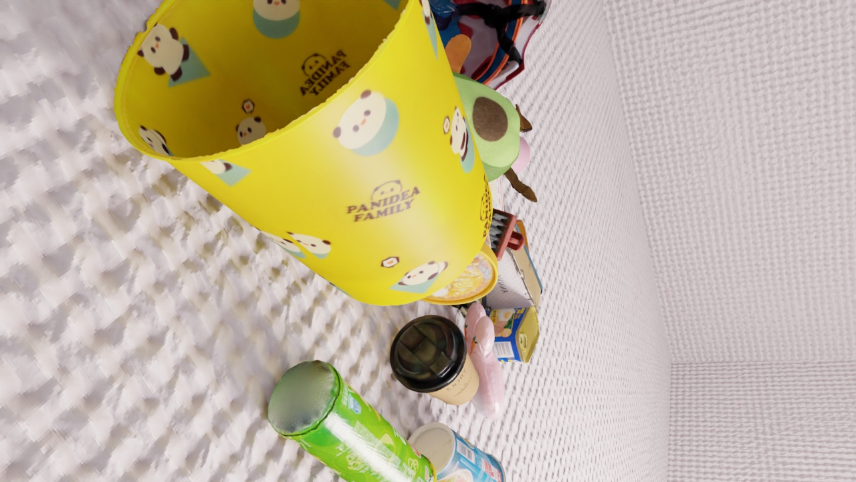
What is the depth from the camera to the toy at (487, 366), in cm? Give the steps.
Edges: (477, 302), (491, 417)
Actual size parallel to the image plane ≈ 16.1 cm
Size in the image = √((491 - 477)² + (417 - 302)²) = 116 px
Focal length ≈ 610 px
Distance from the camera = focal length × actual size / size in the image = 610 × 16.1 / 116 = 84.7 cm
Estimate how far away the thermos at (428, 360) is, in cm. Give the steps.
Edges: (440, 315), (440, 399)
Actual size parallel to the image plane ≈ 10.3 cm
Size in the image = 399 - 315 = 84 px
Distance from the camera = focal length × actual size / size in the image = 610 × 10.3 / 84 = 74.8 cm
